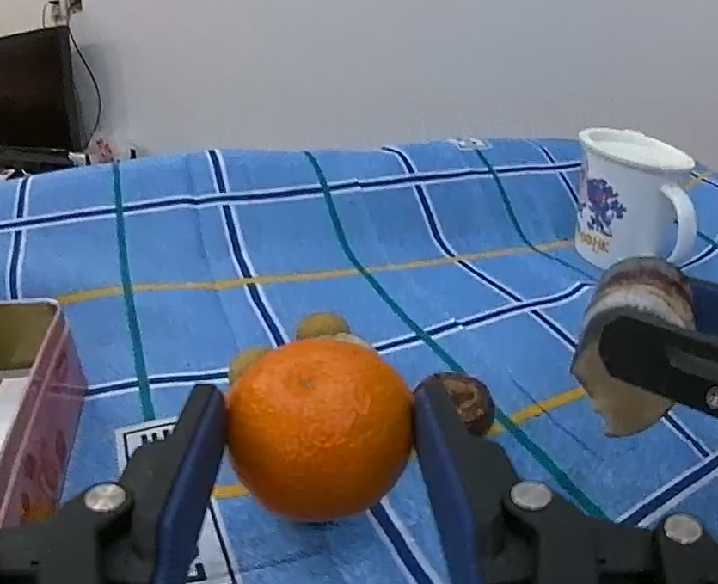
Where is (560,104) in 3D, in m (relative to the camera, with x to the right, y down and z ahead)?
(0.514, -0.463, 1.197)

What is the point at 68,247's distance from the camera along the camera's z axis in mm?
317

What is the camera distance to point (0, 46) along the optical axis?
4.620 feet

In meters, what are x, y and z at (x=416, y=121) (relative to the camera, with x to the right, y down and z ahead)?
(0.156, -0.445, 1.329)

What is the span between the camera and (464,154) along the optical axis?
448 millimetres

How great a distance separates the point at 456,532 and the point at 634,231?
1.147 ft

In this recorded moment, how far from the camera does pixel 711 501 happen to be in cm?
18.2

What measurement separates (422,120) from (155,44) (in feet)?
2.840

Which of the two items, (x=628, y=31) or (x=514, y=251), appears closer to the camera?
(x=514, y=251)

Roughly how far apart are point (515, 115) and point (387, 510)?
124.1 cm

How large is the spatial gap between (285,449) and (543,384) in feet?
0.620

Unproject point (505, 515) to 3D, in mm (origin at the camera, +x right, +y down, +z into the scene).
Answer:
(24, 36, 77)

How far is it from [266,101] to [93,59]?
2.253 ft

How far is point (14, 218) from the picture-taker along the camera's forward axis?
0.318 meters

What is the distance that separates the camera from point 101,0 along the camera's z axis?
1.386m

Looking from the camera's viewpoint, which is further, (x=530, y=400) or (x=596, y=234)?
(x=596, y=234)

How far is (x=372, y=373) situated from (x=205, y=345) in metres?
0.182

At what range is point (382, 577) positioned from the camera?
0.541ft

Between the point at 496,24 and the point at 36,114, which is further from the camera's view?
the point at 36,114

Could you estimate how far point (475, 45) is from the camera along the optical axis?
1.191 meters

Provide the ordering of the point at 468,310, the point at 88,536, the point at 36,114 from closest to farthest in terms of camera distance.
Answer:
the point at 88,536 → the point at 468,310 → the point at 36,114

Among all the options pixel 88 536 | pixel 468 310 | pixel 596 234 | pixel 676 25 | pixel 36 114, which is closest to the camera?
pixel 88 536

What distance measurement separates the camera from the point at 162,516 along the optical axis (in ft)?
0.241
